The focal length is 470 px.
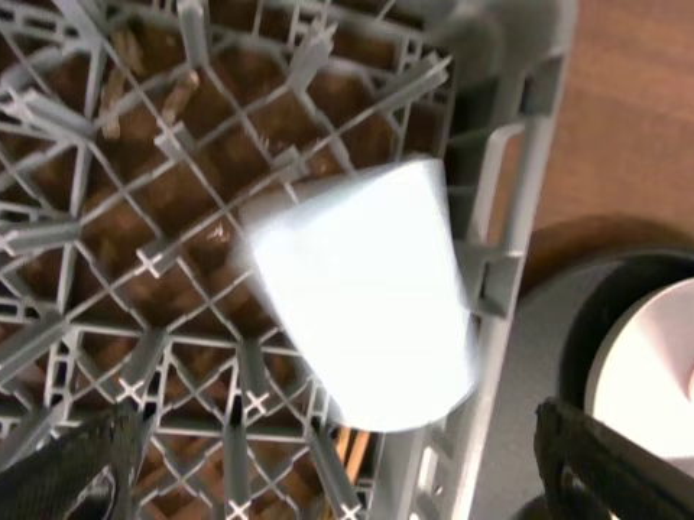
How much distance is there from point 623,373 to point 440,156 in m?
0.228

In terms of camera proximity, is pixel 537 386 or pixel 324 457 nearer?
pixel 324 457

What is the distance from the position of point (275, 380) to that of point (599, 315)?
0.248 m

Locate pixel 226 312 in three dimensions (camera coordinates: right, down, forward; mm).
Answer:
(-73, 32, 282)

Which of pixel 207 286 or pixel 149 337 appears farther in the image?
pixel 207 286

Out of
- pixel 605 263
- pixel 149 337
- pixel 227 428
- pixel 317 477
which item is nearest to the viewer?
pixel 149 337

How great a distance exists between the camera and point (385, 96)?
0.887 feet

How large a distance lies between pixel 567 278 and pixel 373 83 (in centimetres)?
19.7

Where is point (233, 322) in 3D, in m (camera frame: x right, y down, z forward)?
(-0.069, 0.038, 0.284)

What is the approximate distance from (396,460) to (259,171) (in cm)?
19.5

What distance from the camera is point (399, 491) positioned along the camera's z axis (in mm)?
278

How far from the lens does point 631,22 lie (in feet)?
1.136

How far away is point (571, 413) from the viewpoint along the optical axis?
0.084 metres

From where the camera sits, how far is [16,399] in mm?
257

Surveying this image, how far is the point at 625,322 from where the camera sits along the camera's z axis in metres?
0.346

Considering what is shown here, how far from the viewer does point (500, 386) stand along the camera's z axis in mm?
342

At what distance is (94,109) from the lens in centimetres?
25.0
